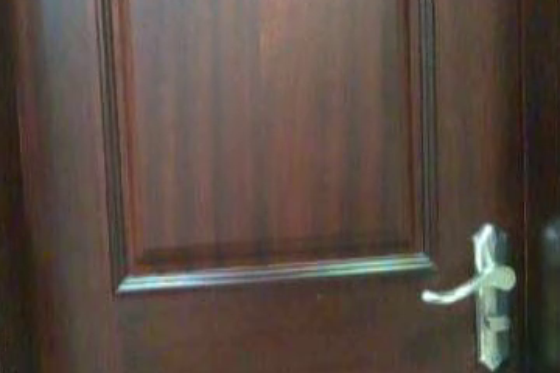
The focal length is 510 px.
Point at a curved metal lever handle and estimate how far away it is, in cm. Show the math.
Pixel: (500, 277)
Edges: (421, 297), (514, 275)
Span in the image = sqrt((514 - 421)^2 + (297 - 275)^2) = 96 px
Actual span ≈ 11.7 cm
Depth = focal length * actual span / span in the image = 510 * 11.7 / 96 = 62.2 cm
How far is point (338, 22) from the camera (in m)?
0.670
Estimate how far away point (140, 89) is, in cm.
68.5
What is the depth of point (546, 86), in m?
0.606
